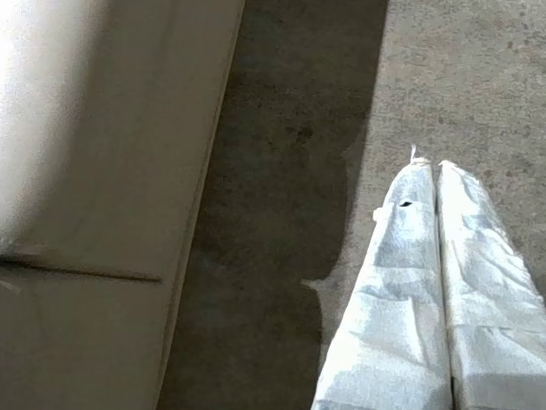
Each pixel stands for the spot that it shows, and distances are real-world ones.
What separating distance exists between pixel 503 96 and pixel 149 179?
17.90 inches

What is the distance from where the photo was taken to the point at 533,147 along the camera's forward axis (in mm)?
621

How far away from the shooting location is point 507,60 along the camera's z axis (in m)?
0.643

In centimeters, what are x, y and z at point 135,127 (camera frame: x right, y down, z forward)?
(-7.1, -4.1, 32.1)

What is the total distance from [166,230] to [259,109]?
0.287 metres

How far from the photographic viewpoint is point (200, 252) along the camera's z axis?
0.646m

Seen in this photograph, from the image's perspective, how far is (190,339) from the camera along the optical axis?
63.6cm

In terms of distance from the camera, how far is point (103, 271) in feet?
1.135

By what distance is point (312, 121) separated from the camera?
66.2cm

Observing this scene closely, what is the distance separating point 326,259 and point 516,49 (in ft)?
1.120

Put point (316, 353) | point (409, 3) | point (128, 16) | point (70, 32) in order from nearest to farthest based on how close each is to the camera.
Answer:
point (70, 32), point (128, 16), point (316, 353), point (409, 3)

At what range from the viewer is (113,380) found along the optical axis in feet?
1.246

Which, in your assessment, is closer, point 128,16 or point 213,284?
point 128,16

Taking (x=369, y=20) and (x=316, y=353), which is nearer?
(x=316, y=353)

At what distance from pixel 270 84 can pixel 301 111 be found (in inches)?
1.94

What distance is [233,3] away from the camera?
467 millimetres

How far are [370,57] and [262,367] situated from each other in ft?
1.230

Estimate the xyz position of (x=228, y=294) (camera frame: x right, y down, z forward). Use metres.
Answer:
(-0.046, 0.099, 0.638)

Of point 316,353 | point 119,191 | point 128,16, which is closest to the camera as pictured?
point 128,16

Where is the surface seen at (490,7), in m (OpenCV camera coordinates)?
(0.264, -0.243, 0.658)

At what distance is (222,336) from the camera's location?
63.2 cm

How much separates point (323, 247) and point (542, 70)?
0.337 metres

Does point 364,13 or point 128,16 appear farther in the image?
point 364,13
